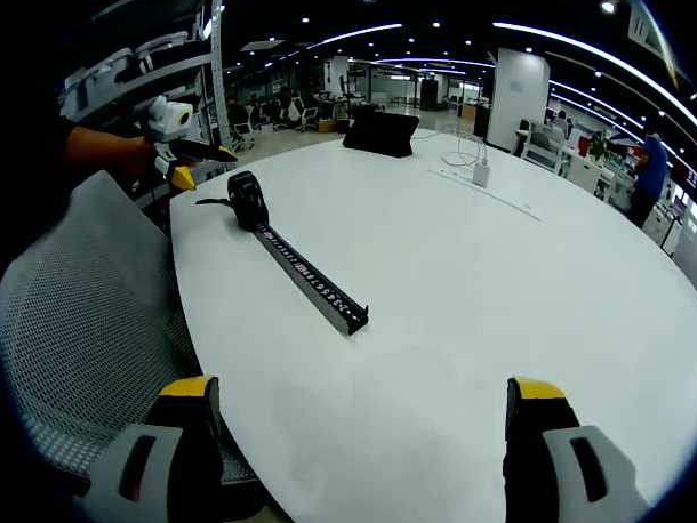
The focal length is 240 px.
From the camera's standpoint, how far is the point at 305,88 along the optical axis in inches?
192.07

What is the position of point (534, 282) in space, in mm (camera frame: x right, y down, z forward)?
(255, 28, 262)

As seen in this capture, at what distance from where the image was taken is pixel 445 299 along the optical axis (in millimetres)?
252

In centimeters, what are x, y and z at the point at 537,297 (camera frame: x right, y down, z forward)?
(24.5, 4.6, 24.3)

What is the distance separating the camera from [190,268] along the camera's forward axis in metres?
0.306

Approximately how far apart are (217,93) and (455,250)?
1182mm

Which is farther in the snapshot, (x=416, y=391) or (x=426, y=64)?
(x=426, y=64)

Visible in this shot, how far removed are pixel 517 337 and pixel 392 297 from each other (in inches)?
5.86

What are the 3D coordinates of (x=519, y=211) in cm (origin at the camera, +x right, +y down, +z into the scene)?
(36.2, -10.8, 41.6)

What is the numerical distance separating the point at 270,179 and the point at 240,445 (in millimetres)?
543

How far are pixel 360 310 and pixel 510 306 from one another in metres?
0.180

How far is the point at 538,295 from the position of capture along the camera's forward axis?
24.5 cm

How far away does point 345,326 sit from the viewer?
225 millimetres

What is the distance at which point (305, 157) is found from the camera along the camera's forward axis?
2.215 feet

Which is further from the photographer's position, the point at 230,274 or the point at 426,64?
the point at 426,64

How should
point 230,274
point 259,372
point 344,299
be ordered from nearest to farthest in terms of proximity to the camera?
point 259,372 → point 344,299 → point 230,274

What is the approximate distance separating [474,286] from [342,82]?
612.5 centimetres

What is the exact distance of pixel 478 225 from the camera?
1.208 ft

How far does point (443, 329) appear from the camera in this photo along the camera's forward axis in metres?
0.223

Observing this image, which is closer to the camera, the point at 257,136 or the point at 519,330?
the point at 519,330

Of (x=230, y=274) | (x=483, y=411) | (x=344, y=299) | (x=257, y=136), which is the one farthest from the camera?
(x=257, y=136)

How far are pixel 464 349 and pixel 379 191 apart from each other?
0.346 m

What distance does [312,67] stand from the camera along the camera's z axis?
4.607m
